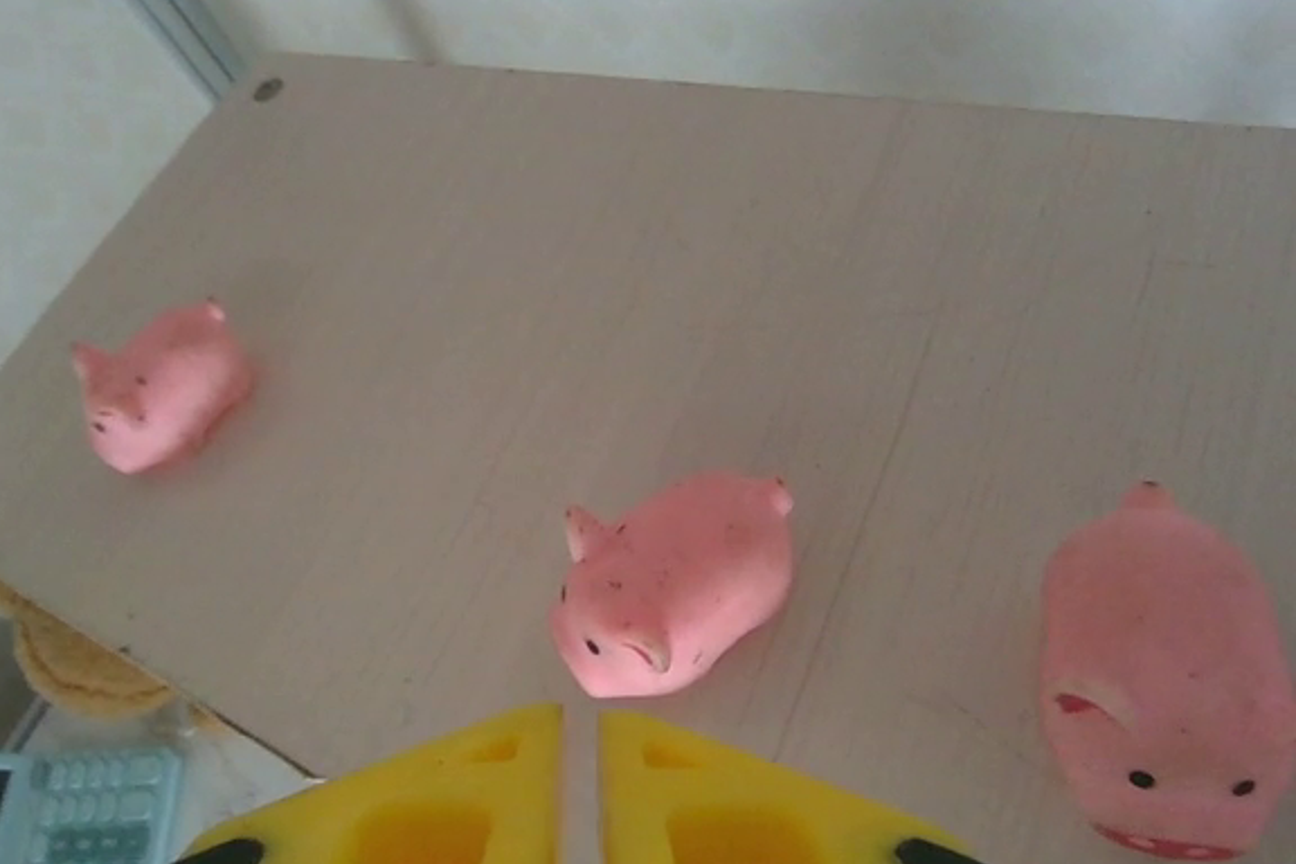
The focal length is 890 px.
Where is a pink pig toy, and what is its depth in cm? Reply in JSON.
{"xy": [1168, 705], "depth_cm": 11.4}
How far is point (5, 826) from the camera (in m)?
0.568
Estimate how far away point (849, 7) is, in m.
0.449
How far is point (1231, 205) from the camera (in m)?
0.176
